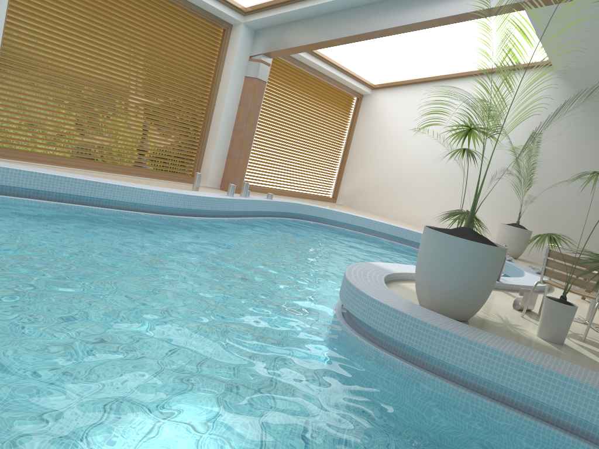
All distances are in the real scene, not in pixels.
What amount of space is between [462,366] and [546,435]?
23.4 inches

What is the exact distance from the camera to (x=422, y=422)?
107 inches

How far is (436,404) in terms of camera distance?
300 cm

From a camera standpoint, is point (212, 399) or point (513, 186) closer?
point (212, 399)

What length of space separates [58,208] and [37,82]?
7.94 feet

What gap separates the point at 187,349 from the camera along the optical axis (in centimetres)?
292

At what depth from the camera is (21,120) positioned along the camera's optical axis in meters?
7.17

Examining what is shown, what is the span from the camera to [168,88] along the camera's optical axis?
29.7 ft

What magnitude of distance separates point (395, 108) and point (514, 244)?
4.83 metres

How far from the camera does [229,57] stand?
9.51 metres

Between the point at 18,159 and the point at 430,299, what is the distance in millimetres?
5841

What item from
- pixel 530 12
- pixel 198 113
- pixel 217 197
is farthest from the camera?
pixel 198 113

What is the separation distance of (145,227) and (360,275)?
2.80m

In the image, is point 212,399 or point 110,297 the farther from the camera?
point 110,297

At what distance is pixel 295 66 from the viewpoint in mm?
11650

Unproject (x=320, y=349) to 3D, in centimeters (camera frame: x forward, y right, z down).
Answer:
(343, 14, 83)

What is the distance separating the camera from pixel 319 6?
857cm

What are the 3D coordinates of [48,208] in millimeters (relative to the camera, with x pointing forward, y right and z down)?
(5731, -2769, -178)

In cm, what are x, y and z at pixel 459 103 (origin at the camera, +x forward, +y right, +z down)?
(1252, 386, -293)

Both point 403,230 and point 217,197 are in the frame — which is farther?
point 403,230

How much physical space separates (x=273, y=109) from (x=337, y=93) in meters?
2.53

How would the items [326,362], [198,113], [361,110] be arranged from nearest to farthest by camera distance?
[326,362]
[198,113]
[361,110]

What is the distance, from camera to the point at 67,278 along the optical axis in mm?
3598
